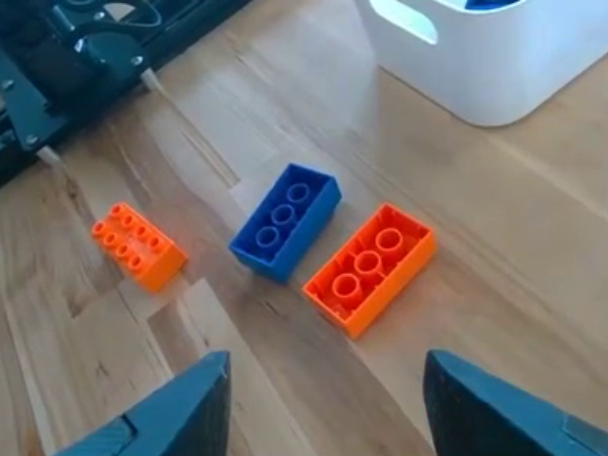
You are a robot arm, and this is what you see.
[request] If a box is put right beside the smaller orange block at x=146, y=253 on its right-hand side in the picture, is it horizontally closer to the blue block at x=283, y=227 than the smaller orange block at x=146, y=253 is?
[reply] Yes.
[request] Suppose the blue block at x=283, y=227 is dragged straight away from the smaller orange block at x=146, y=253. Which way does it move in the camera's view, left or right?
[reply] Right.
